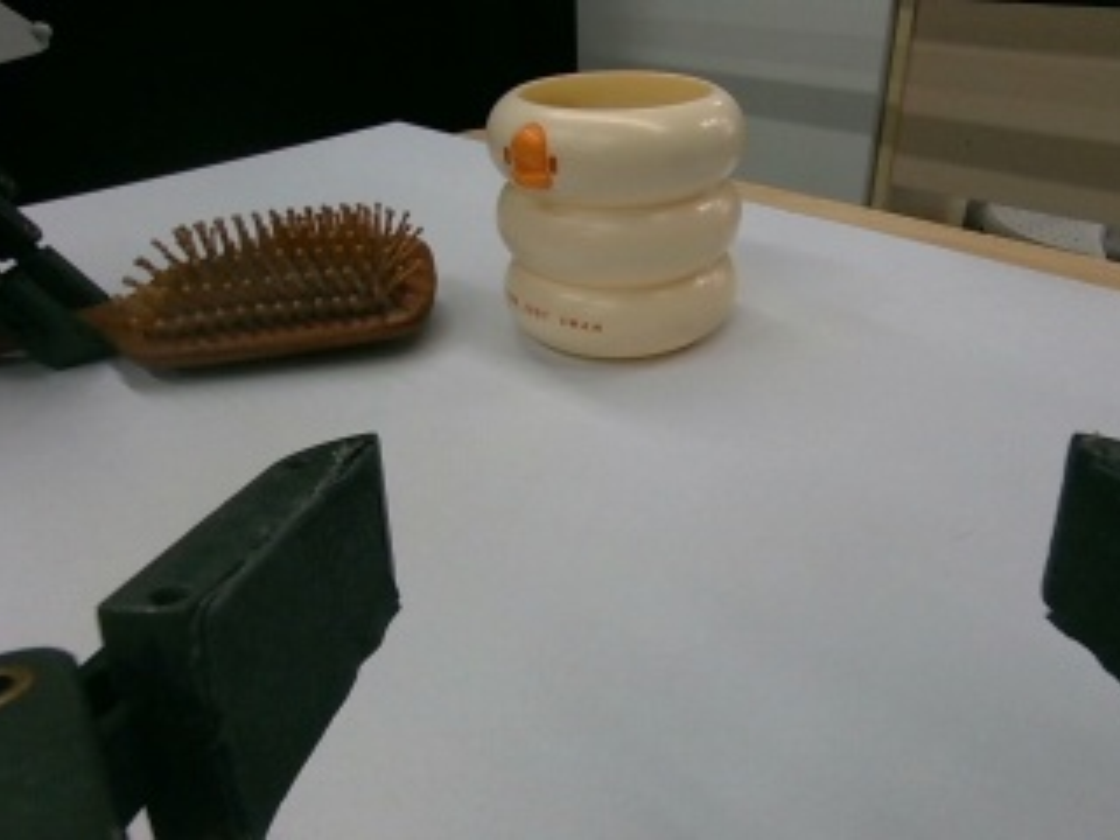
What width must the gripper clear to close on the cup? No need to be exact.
10 cm.
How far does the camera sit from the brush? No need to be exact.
32 cm.
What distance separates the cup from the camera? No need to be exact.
28 cm.
